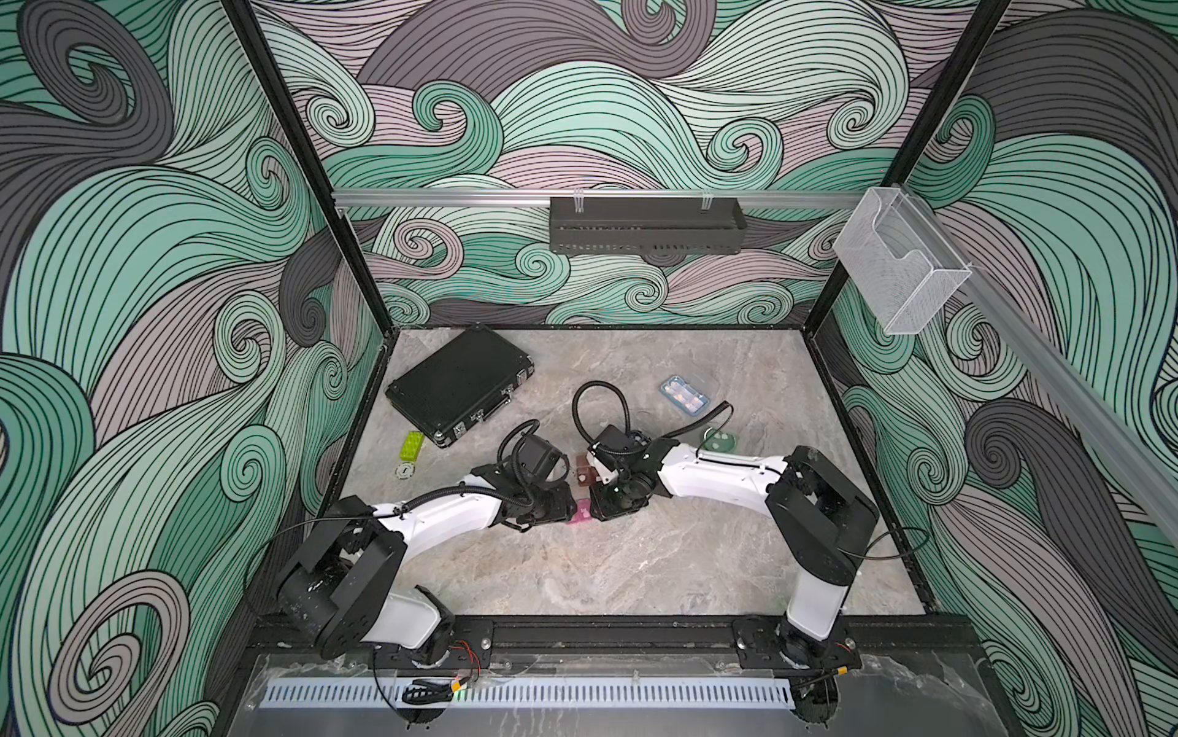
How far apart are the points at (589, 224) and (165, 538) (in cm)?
87.6
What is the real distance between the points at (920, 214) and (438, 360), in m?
1.061
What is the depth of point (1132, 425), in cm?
54.9
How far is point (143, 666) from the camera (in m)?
0.575
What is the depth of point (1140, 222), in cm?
54.1
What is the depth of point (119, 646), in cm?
54.7
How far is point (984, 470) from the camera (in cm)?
75.5
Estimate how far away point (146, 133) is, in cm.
58.3
